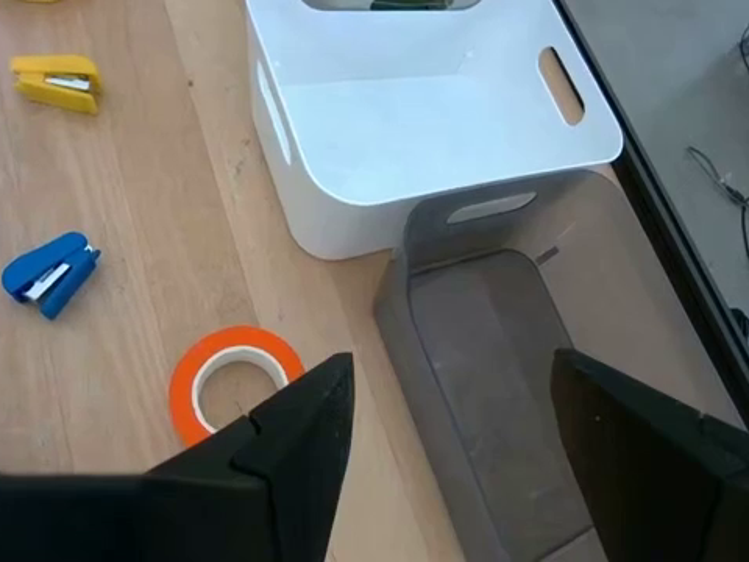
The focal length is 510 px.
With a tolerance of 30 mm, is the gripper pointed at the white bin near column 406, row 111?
no

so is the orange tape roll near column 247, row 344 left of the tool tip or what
yes

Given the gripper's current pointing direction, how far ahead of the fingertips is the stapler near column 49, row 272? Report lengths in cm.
12 cm

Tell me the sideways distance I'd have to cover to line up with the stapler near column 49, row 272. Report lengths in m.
left: 0.17 m

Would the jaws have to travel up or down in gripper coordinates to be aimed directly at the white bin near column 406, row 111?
up

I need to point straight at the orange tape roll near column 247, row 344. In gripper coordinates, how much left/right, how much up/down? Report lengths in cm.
left: 8 cm / down: 5 cm

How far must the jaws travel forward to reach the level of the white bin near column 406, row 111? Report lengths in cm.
28 cm

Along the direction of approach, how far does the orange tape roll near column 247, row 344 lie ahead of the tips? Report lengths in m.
0.12 m

